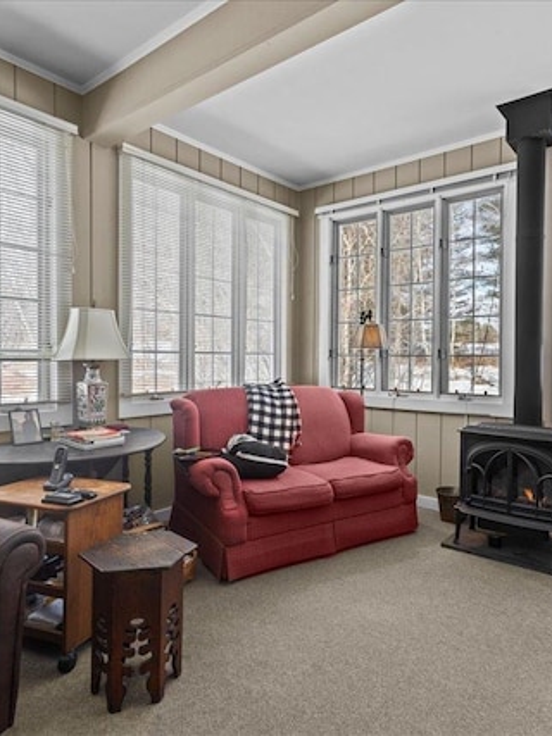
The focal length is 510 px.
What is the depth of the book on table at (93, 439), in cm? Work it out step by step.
Endpoints: (58, 441), (127, 432)
True span: about 35.0 cm
Apparent span = sqrt((127 - 58)^2 + (441 - 432)^2) = 70 px
Depth = focal length * true span / apparent span = 510 * 35.0 / 70 = 255.0 cm
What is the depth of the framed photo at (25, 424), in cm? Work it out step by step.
Endpoints: (25, 407), (25, 444)
True span: about 19.1 cm
Apparent span = 444 - 407 = 37 px
Depth = focal length * true span / apparent span = 510 * 19.1 / 37 = 263.3 cm
